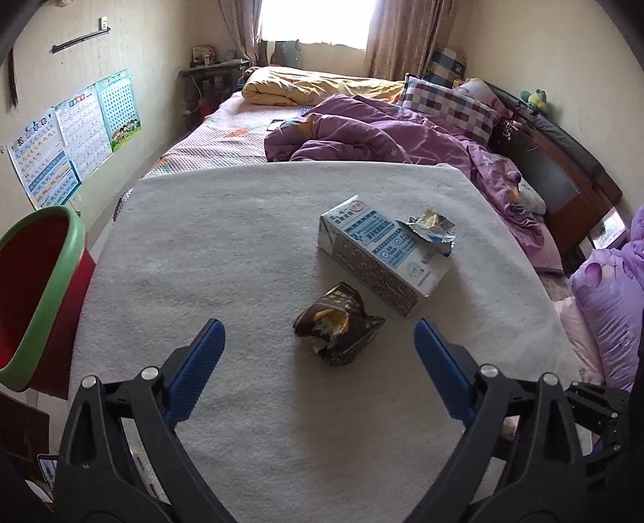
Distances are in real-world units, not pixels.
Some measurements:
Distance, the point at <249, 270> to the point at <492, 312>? 23.8 cm.
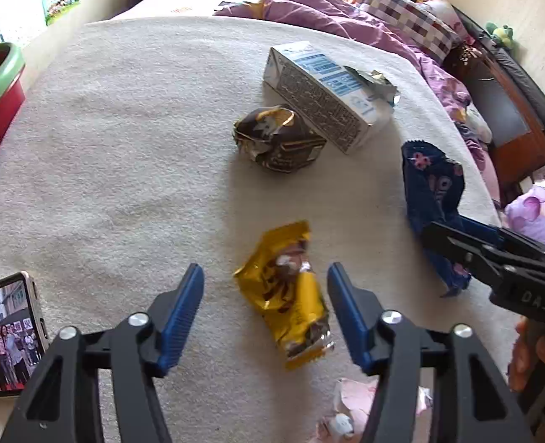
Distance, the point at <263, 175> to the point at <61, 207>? 14.0 cm.
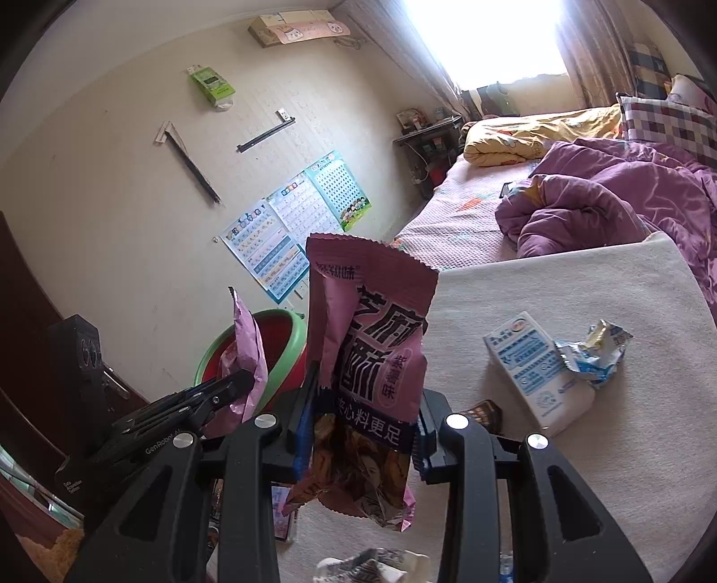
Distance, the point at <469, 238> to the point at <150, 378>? 170.0 cm.
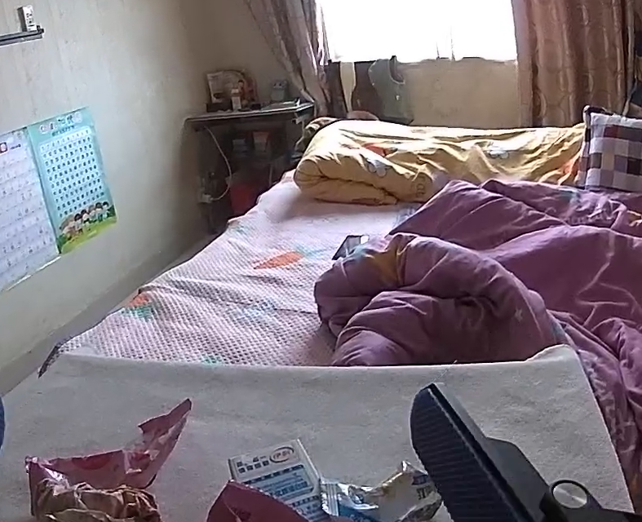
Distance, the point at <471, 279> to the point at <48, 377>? 73.5 cm.
